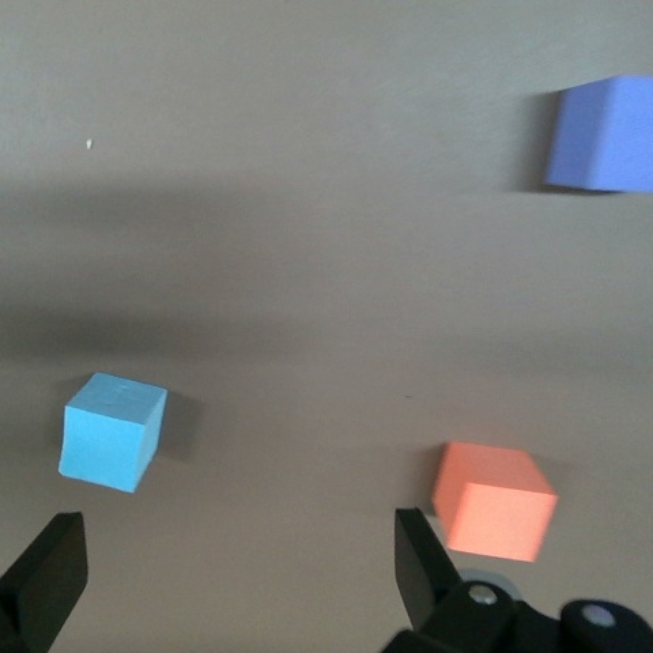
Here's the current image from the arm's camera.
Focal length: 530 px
Across and up/down, how far is the blue block near 630,135 from where the TCP is pointing in cm? Format: JSON Use signs: + is right and down.
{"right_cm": 20.8, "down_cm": -15.1}
Would you say the orange block near 494,499 is left or right of the gripper? Format: JSON
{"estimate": "right"}
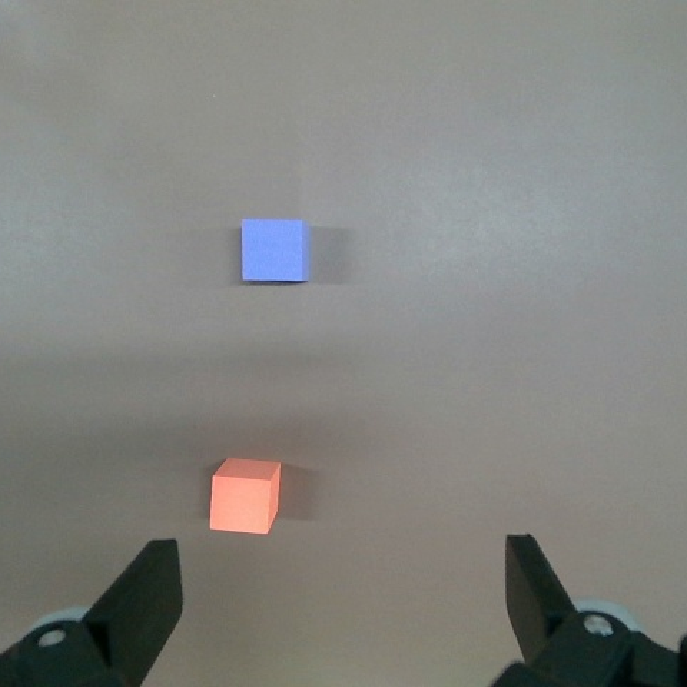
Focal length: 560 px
Across and up/down, how far is the blue block near 276,244 from where the TCP is pointing in cm? Format: JSON Positive means right and down.
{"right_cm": -8.6, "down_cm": -11.4}
Would you say the orange block near 244,485 is left or right of the gripper? Format: JSON
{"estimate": "left"}
